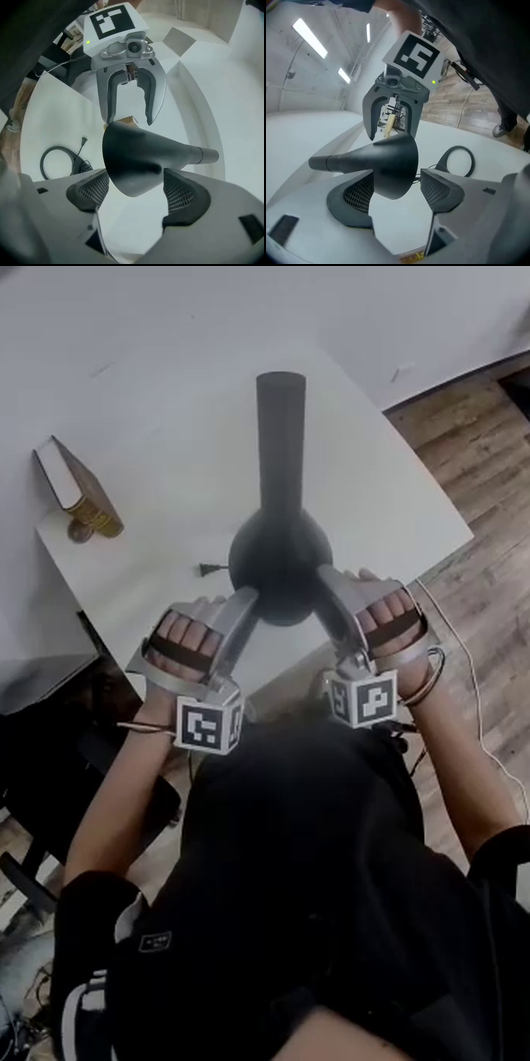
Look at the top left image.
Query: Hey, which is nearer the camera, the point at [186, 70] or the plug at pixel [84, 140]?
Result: The plug at pixel [84, 140] sits closer.
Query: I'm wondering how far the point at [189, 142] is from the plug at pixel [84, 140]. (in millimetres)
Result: I get 673mm.
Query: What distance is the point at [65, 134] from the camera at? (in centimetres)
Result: 27.9cm, roughly.
